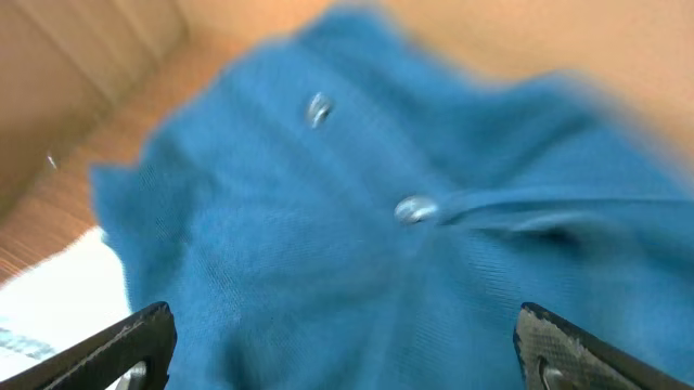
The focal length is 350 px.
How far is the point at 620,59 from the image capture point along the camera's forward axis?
18.1cm

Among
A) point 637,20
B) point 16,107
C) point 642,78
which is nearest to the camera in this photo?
point 637,20

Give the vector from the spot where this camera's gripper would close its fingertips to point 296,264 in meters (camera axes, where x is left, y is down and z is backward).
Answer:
(0.026, 0.002, -0.088)

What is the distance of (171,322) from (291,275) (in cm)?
9.0

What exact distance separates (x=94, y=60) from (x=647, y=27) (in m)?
0.398

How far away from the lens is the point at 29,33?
0.266 m

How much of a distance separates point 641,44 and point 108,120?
0.404m

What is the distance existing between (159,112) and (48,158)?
0.103m

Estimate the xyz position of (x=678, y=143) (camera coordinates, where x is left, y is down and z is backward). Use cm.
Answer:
(-19.5, -3.1, -20.5)

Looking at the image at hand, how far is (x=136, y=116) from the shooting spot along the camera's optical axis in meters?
0.330

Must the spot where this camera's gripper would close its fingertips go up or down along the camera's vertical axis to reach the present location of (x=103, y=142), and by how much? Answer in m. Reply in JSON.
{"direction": "up", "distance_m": 0.083}

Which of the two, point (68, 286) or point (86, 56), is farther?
point (86, 56)

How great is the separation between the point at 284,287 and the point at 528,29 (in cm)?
19.2

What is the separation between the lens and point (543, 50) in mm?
198

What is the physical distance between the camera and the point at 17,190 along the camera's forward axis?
0.975 ft

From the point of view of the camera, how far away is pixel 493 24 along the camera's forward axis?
20.0cm

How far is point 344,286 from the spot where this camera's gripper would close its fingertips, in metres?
0.087

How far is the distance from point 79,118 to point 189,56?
0.118 metres

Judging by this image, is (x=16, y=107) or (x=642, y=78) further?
(x=16, y=107)

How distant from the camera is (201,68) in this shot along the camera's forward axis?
1.154 ft

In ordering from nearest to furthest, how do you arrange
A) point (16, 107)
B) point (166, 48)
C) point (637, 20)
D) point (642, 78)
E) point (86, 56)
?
point (637, 20)
point (642, 78)
point (16, 107)
point (86, 56)
point (166, 48)

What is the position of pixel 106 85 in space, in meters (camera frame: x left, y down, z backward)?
(0.227, -0.105, -0.329)

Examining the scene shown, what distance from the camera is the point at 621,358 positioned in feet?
0.212

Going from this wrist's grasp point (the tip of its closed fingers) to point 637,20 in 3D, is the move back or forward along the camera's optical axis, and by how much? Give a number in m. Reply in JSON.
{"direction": "forward", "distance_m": 0.069}

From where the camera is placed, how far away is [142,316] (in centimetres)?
8.2

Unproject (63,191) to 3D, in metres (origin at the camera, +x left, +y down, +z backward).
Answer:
(0.240, -0.004, -0.294)

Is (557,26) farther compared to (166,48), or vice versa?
(166,48)
